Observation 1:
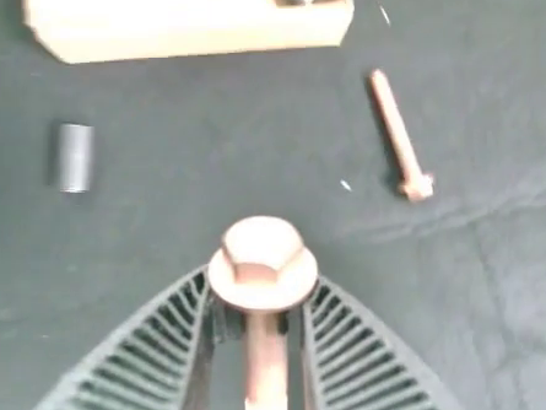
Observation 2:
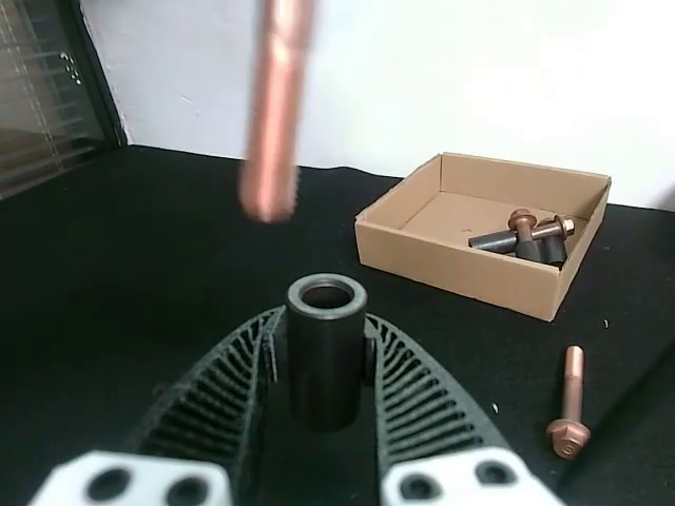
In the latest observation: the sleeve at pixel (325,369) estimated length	1.7 inches.
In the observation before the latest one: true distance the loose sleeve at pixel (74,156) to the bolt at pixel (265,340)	8.0 inches.
